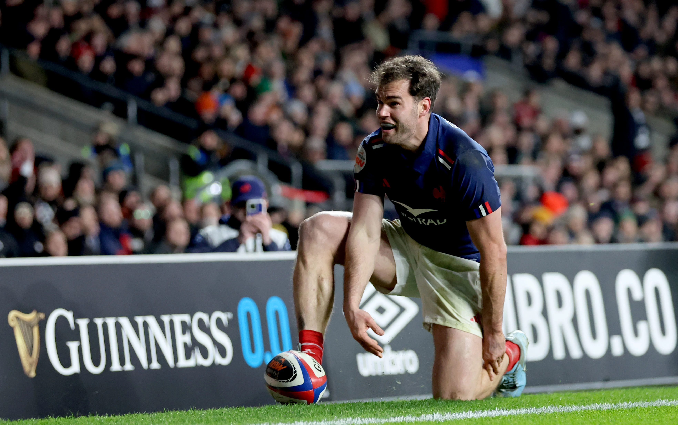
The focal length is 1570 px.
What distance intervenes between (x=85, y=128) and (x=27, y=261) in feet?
40.7

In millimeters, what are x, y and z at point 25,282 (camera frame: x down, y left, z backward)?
(426, 1919, -9641)

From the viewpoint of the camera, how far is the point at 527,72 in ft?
112

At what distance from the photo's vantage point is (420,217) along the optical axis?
912 centimetres

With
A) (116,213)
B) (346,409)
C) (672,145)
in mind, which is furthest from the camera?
(672,145)

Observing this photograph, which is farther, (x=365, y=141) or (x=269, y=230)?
(x=269, y=230)

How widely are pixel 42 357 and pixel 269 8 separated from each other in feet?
64.0

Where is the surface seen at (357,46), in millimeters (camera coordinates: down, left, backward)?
(-3077, -335, -29141)

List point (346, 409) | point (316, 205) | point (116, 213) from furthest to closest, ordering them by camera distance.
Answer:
1. point (316, 205)
2. point (116, 213)
3. point (346, 409)

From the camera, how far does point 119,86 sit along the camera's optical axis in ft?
73.6

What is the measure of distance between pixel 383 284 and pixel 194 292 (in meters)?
1.65

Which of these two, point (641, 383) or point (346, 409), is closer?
point (346, 409)

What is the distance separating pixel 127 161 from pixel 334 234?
38.7ft

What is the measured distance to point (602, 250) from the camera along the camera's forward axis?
514 inches

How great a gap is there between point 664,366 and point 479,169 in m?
5.33

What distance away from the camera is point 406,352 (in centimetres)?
1170

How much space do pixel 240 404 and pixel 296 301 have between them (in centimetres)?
197

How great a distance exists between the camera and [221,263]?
10.9 metres

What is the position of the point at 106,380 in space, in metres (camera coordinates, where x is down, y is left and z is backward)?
(1.04, 1.44, -9.76)

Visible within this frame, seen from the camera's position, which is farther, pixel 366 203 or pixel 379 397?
pixel 379 397

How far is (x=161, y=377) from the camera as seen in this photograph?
10094 mm

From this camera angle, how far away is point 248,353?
1074 cm

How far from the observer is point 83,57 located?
2164 cm
